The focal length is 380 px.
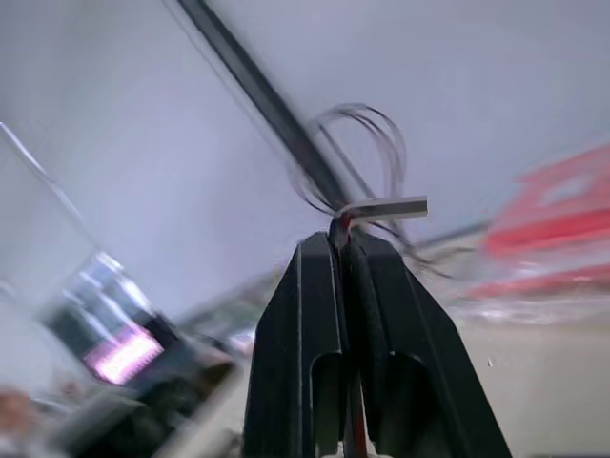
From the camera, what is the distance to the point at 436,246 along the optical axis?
0.601 metres

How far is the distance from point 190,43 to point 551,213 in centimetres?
86.5

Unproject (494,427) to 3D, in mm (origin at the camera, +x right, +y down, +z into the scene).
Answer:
(29, 29, 55)

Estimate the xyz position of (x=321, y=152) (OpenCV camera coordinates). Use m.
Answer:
(0.049, -0.171, 0.849)

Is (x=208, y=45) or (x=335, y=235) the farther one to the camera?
(x=208, y=45)

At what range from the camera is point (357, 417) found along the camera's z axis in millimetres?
69

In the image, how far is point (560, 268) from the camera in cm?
31.7

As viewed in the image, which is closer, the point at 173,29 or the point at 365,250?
the point at 365,250

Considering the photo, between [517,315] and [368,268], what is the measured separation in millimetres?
335

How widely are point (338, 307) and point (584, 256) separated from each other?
1.109ft

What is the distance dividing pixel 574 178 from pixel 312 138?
0.546m

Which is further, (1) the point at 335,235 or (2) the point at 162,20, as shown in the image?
(2) the point at 162,20

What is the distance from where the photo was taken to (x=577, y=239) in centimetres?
32.5

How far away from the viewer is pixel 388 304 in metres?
0.065

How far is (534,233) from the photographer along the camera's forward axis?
14.02 inches

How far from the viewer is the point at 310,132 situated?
844 millimetres

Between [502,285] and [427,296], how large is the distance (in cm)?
34.1

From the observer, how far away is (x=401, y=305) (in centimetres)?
6.5

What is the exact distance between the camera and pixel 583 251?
1.036 feet

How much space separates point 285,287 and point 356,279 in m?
0.014

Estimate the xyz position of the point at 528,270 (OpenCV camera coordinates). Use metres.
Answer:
(0.207, 0.038, 0.338)
